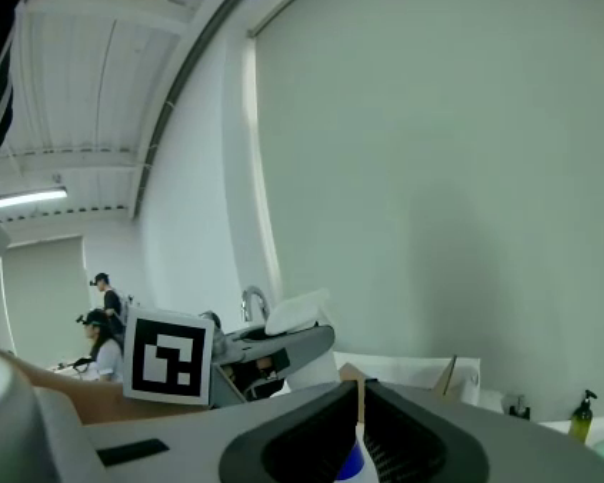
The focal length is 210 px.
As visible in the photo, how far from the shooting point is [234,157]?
0.966m

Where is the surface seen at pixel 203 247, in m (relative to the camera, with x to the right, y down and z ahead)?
(-0.514, 0.026, 1.139)

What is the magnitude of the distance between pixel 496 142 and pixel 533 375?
2.091 ft

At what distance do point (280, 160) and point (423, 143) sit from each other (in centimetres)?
60.4

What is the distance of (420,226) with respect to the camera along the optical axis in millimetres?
530

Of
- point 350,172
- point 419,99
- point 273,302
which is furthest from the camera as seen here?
point 273,302

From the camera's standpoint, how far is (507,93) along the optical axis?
1.090 ft

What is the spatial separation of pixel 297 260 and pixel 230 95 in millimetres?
871

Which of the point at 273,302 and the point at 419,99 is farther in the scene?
the point at 273,302

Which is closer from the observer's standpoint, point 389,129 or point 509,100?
point 509,100

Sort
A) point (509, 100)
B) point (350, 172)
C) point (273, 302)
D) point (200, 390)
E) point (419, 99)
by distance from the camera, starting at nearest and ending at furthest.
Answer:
point (200, 390)
point (509, 100)
point (419, 99)
point (350, 172)
point (273, 302)

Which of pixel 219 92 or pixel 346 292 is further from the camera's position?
pixel 219 92

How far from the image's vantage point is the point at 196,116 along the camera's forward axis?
1.241 metres

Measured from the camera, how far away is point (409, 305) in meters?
0.561

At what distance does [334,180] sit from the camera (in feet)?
2.423

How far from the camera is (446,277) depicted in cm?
47.9

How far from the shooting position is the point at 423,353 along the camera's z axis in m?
0.529

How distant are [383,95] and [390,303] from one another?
0.664 meters

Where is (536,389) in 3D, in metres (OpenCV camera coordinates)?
(0.608, 0.399, 0.272)

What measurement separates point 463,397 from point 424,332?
0.945 ft

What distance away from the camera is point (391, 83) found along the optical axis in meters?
0.564

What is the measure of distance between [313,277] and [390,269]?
33.1cm

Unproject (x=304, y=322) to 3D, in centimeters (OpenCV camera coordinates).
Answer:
(0.1, 8.9, 23.1)
